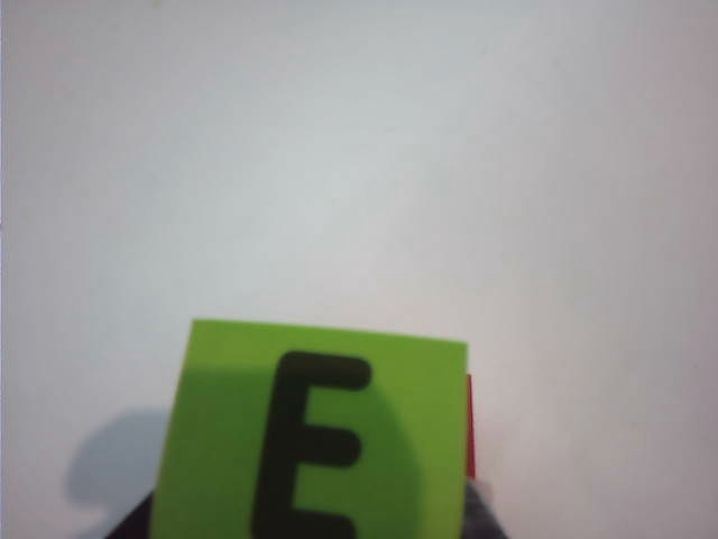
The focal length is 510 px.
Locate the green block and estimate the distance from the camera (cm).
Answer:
(315, 439), 8.3 cm

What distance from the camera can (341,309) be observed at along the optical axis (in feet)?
0.642

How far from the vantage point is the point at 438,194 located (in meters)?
0.213

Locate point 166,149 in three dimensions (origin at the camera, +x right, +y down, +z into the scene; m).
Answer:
(-0.085, -0.051, 0.216)

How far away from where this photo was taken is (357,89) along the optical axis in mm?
229

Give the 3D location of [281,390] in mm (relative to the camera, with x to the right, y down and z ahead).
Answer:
(-15, 20, 86)

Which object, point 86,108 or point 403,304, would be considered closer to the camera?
point 403,304

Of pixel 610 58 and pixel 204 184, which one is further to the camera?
pixel 610 58

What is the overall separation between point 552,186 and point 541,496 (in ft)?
0.398

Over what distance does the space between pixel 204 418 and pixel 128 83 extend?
0.194 m

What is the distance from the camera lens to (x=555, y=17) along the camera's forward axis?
0.245 metres

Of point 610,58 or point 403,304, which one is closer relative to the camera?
point 403,304

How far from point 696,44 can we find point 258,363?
0.869 feet

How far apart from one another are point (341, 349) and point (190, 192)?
14.5cm

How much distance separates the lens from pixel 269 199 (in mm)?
210

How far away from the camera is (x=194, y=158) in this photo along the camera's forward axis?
0.215 m

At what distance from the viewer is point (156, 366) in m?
0.187

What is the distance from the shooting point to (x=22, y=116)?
0.718 feet
